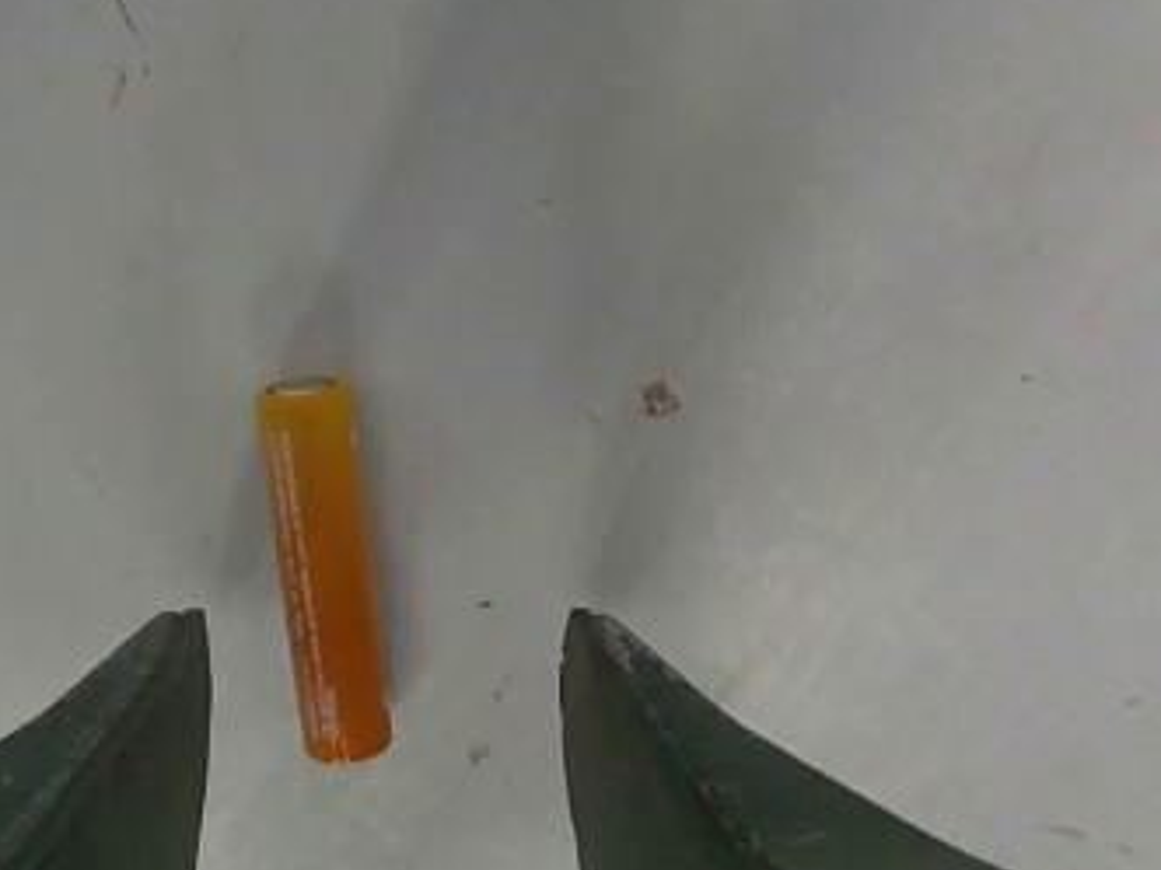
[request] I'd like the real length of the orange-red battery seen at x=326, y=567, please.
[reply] 0.043m or so.
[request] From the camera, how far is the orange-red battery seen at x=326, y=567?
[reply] Somewhere near 0.147m.
